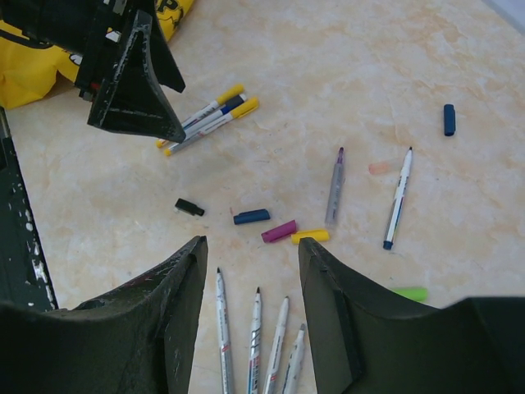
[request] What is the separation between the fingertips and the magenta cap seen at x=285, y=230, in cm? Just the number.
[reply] 21.6
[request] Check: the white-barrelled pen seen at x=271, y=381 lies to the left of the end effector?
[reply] No
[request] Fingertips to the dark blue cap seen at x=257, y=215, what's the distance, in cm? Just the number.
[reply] 22.1
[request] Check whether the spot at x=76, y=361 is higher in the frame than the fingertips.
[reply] No
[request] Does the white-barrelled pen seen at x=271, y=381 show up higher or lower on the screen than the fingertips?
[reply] Lower
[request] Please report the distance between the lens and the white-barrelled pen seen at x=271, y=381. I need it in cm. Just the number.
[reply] 31.1
